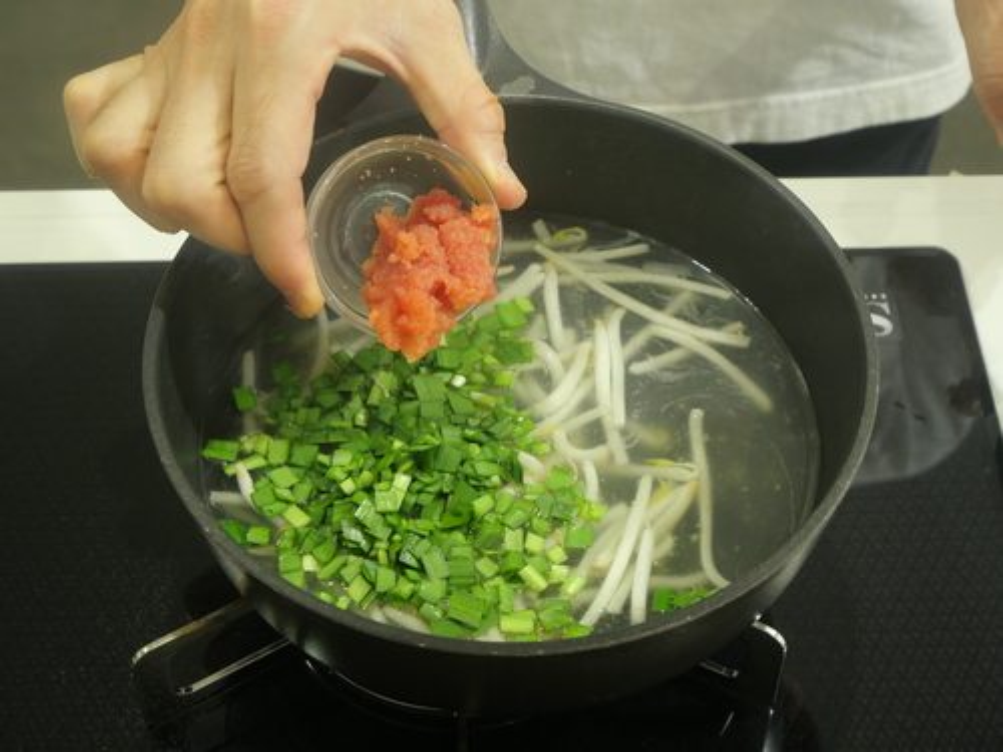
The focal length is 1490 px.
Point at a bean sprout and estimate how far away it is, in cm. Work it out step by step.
Location: (636, 303)
Opposite edges: (536, 249), (743, 345)
Size in pixels = √((743 − 536)² + (345 − 249)²) = 228 px
True size ≈ 8.0 cm
Distance from the camera = focal length × true size / size in pixels = 1490 × 8.0 / 228 = 52.3 cm
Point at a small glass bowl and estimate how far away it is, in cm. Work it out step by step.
Location: (370, 197)
Opposite edges: (315, 265), (450, 147)
Size in pixels = √((450 − 315)² + (265 − 147)²) = 179 px
True size ≈ 5.6 cm
Distance from the camera = focal length × true size / size in pixels = 1490 × 5.6 / 179 = 46.6 cm
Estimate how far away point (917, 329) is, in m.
0.51
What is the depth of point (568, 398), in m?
0.49
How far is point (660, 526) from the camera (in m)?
0.46
